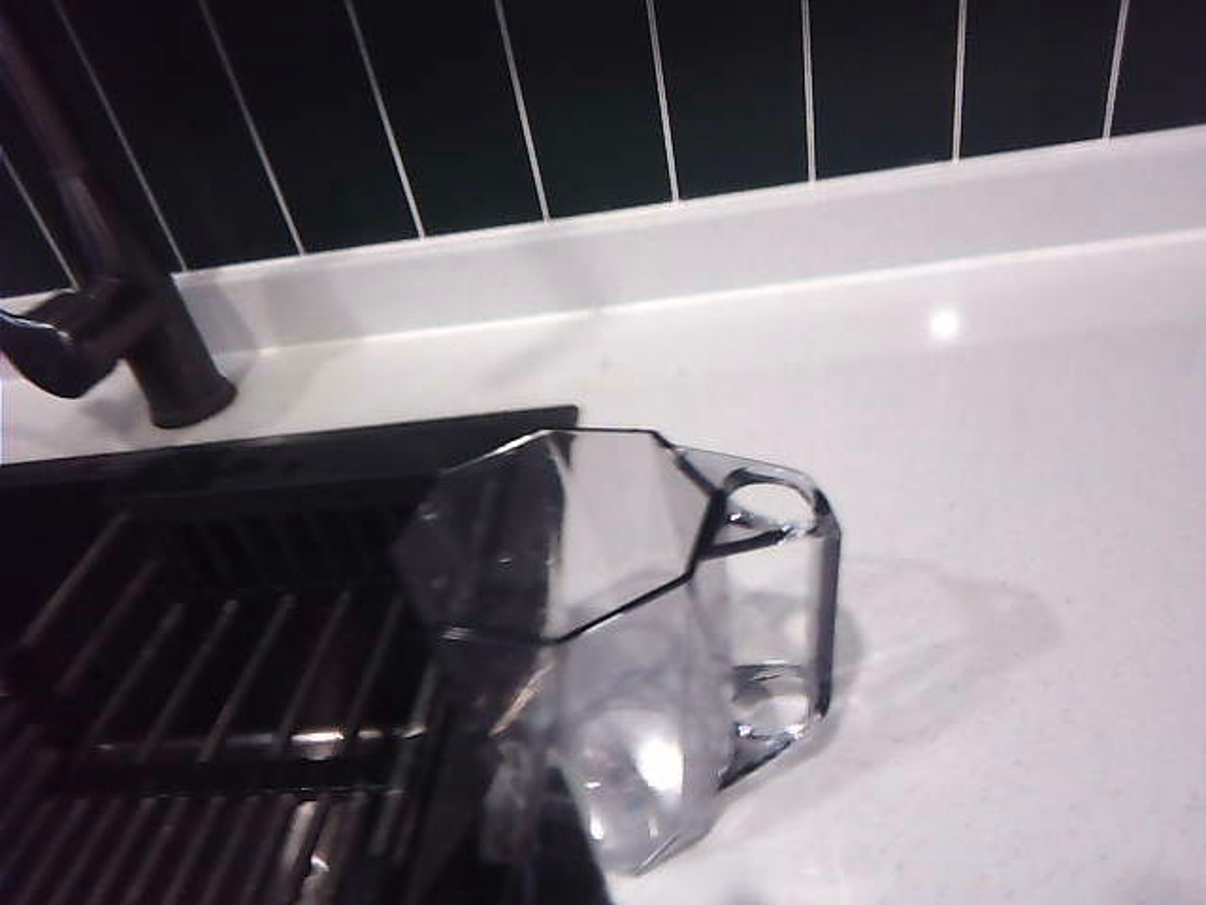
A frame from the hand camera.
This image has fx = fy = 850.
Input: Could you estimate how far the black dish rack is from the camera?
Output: 0.407m
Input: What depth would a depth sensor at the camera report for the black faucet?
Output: 0.442m
